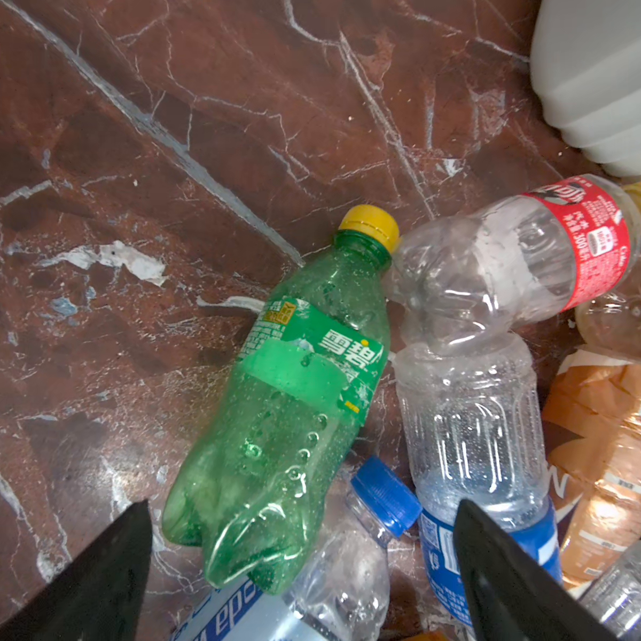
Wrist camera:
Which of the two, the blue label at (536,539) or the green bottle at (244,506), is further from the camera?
blue label
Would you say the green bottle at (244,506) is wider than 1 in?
yes
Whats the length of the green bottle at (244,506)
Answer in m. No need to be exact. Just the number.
0.16
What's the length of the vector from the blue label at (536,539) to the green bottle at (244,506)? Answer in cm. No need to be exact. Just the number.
13
